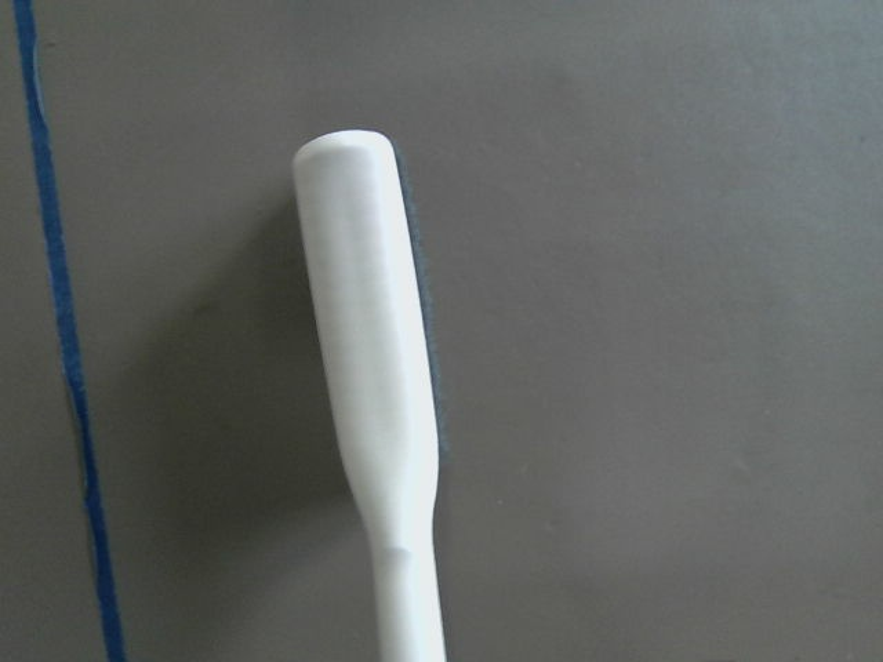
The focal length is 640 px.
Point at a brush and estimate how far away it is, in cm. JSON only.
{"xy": [348, 182], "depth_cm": 24.0}
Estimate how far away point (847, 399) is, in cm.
28.4
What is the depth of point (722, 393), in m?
0.288
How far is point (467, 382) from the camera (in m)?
0.298
